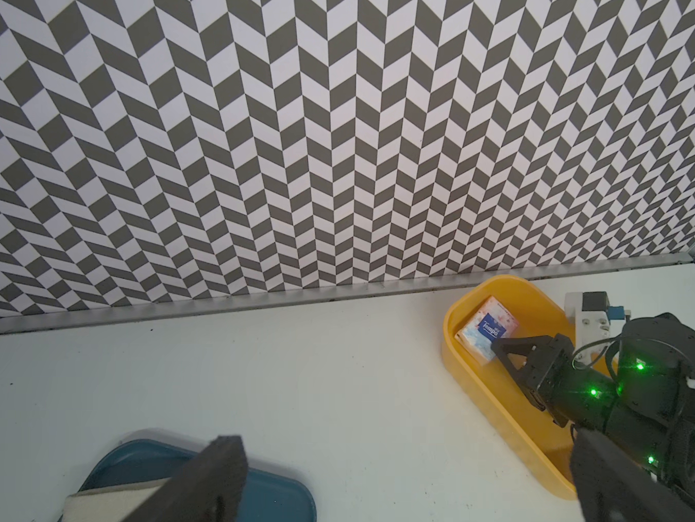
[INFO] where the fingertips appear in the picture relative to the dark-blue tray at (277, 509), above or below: Above.
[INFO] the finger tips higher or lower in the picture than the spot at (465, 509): Higher.
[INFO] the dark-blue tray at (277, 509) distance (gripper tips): 33.3 cm.
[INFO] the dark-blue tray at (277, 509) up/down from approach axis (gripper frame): Down: 29.0 cm.
